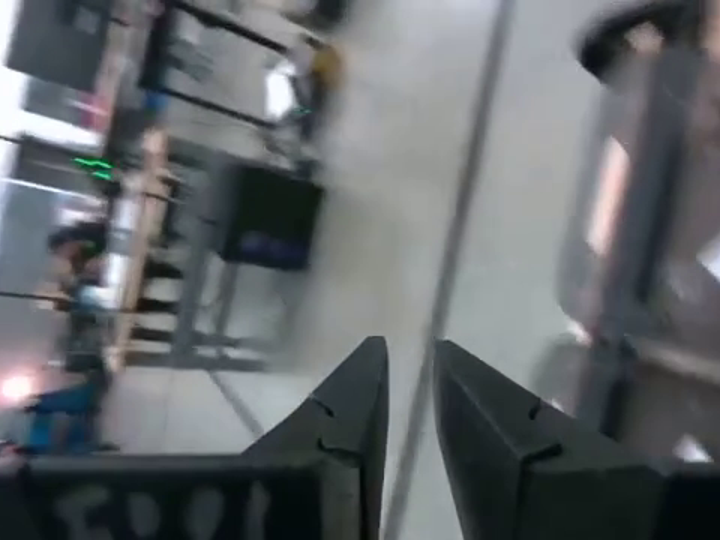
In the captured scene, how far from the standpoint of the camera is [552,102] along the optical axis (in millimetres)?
1501

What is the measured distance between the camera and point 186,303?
2646 millimetres

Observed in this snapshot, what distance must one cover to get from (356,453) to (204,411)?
3955 mm

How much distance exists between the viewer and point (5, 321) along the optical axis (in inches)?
157.48

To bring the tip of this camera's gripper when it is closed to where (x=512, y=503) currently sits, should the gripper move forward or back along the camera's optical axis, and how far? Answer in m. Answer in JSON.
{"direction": "back", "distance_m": 0.047}

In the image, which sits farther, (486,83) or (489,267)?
(486,83)

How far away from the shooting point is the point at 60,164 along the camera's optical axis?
382.0cm

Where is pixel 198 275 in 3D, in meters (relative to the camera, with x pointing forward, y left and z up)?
(2.625, 0.868, -0.029)

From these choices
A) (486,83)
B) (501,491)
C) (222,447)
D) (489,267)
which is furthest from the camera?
(222,447)

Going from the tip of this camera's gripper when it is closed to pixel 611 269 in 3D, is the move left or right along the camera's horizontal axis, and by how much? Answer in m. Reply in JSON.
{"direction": "right", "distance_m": 0.126}

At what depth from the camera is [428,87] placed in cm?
209.4

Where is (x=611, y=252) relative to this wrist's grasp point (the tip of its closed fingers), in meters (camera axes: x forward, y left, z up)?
(0.152, -0.125, 0.029)

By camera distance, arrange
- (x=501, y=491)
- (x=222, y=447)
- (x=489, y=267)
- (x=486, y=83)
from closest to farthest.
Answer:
(x=501, y=491)
(x=489, y=267)
(x=486, y=83)
(x=222, y=447)

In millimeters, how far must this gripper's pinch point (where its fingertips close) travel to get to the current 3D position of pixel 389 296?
1944

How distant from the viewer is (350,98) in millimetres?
2689

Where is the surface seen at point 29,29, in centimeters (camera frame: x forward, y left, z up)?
(333.1, 226.7, 165.1)

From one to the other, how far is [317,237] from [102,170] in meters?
2.128

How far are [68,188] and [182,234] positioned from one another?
1.716 m

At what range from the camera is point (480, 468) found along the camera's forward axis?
73mm

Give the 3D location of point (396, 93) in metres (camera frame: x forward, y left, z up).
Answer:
(2.301, -0.174, 0.833)

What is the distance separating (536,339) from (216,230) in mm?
1607

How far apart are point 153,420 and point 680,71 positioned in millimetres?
5312

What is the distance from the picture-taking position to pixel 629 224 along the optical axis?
0.267 meters

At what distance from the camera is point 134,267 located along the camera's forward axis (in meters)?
2.387

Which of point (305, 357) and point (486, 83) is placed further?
point (305, 357)

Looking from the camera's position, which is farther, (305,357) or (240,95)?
(240,95)

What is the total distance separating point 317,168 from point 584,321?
273.9 centimetres
